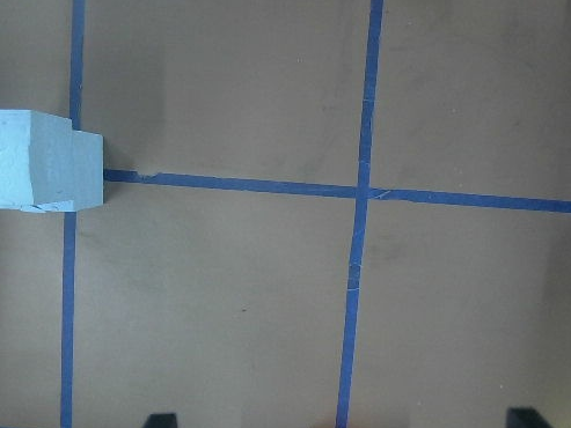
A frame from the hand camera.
> How far does the camera sit from the spot at (59, 423) in inches?
19in
> If you stretched a string from the spot at (53, 60) straight to the spot at (405, 183), how long would it be in inches?
12in
> is the spot at (350, 344) further away than 30in from cam
no
> Work out how far the spot at (332, 400) is from the camera's viewpoint. Answer in inches.
19in
> Any idea how far the spot at (332, 400) is from the spot at (23, 230) in inches?
12in
